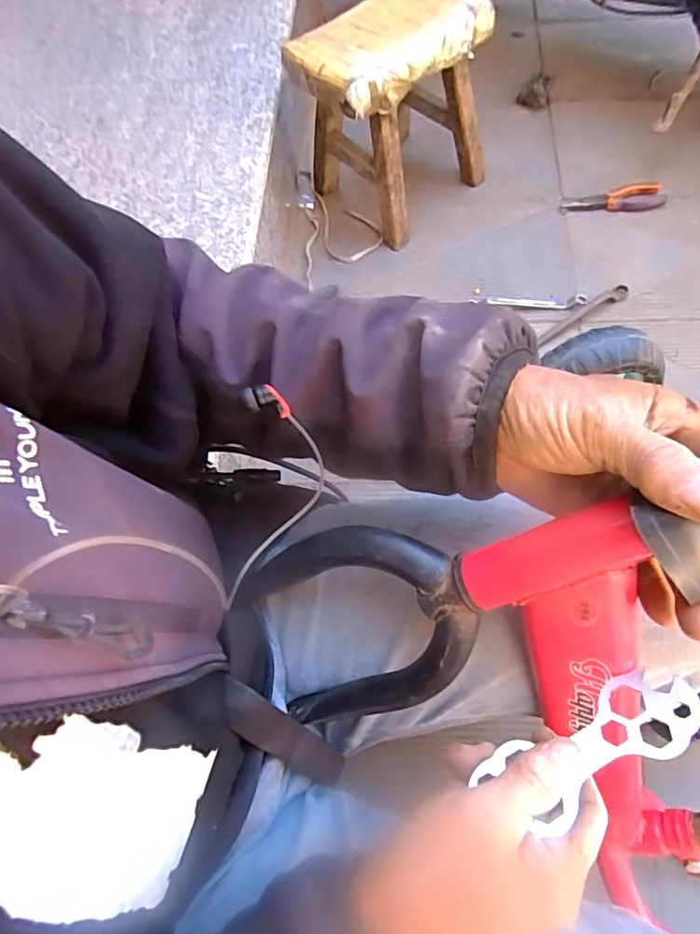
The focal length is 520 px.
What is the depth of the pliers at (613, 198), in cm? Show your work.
Edges: (559, 204), (666, 195)
Physical size parallel to the image plane ≈ 19.4 cm
Apparent size = √((666 - 559)² + (204 - 195)²) = 107 px
Distance = focal length × physical size / apparent size = 520 × 19.4 / 107 = 94.3 cm
